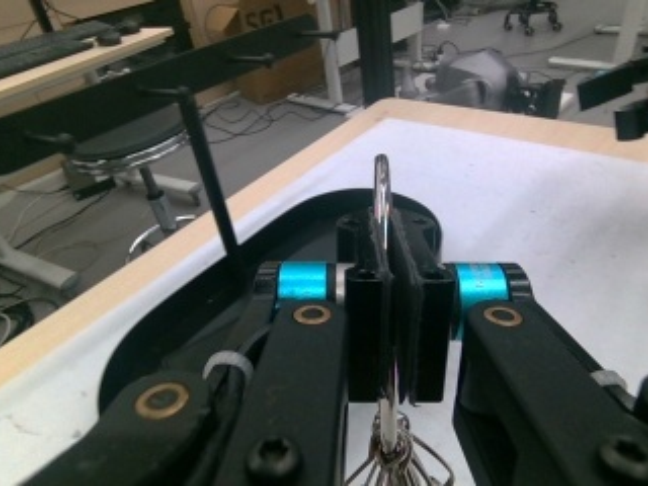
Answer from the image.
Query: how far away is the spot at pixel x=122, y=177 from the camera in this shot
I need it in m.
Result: ~1.966 m.
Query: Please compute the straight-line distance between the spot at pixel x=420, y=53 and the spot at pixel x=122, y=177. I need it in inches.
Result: ~71.6 in.
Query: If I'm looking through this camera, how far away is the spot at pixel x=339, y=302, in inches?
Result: ~3.4 in.
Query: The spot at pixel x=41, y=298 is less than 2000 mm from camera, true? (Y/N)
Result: Y.
